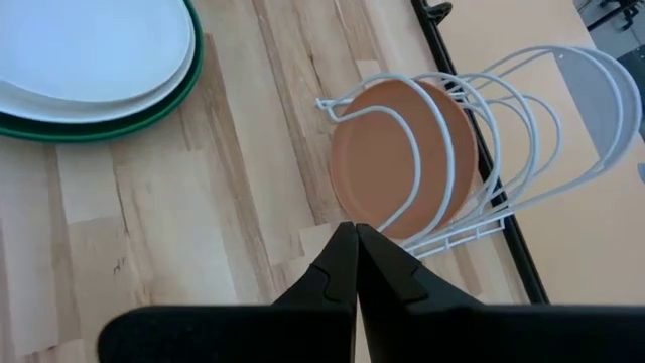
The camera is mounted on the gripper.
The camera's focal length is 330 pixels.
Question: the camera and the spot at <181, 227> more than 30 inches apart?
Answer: No.

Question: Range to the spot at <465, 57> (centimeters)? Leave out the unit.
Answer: 68.2

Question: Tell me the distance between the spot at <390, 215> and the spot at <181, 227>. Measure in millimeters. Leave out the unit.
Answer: 240

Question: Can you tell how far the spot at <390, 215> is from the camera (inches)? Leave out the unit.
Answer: 15.9

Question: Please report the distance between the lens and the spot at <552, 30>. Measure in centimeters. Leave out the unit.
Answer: 92.6

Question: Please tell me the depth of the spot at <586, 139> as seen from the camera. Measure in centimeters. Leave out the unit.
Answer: 81.9

